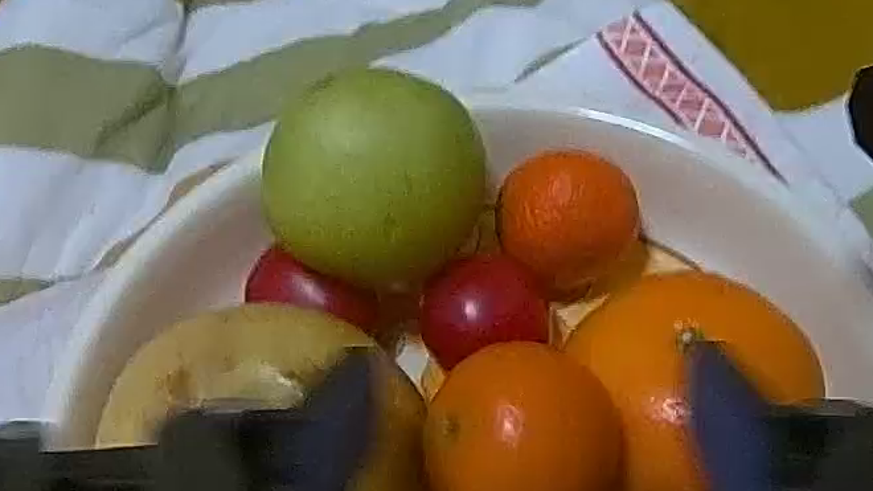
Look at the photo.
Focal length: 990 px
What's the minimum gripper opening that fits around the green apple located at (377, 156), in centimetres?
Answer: Around 5.1 cm, I'd say.
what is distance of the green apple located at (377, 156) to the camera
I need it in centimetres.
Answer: It's roughly 21.6 cm from the lens.
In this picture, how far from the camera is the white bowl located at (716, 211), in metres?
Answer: Around 0.251 m.
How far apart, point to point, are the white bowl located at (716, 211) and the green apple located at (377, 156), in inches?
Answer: Roughly 3.5 in.
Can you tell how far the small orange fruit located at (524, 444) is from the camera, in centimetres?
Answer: 17.4 cm from the camera.
